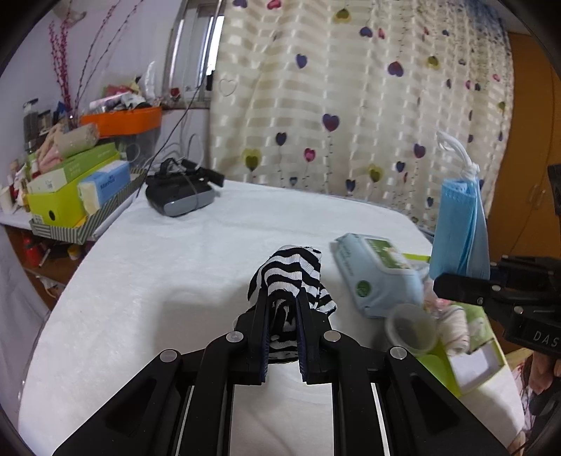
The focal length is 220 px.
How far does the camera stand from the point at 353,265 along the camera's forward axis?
1.000 feet

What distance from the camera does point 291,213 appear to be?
0.468m

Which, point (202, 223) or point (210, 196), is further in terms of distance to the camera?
point (210, 196)

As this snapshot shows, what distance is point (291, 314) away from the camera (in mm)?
100

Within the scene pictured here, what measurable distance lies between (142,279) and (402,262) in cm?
36.6

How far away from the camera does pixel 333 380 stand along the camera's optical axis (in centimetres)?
6.3

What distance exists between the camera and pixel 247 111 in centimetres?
55.9

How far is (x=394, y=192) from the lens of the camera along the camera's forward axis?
79.0cm

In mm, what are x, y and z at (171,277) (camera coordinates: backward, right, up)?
(-268, -150, -55)

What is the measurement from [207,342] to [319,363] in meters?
0.182

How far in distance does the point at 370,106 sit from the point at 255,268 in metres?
0.643

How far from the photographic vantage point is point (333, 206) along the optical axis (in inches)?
21.06

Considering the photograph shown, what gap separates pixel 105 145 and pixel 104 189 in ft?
0.544

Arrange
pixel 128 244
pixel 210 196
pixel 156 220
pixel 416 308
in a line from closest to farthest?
pixel 416 308 < pixel 128 244 < pixel 156 220 < pixel 210 196

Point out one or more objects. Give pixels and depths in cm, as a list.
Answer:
- black-and-white striped sock (293, 270): 11.6 cm
- round cup (412, 330): 19.9 cm
- dark headset (179, 196): 37.0 cm
- blue masks (459, 228): 9.6 cm
- white tablecloth (158, 274): 26.9 cm

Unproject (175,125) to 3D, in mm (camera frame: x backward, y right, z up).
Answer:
(-637, -377, 408)

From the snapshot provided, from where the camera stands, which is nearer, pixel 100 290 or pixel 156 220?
pixel 100 290

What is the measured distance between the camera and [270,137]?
61.6 centimetres
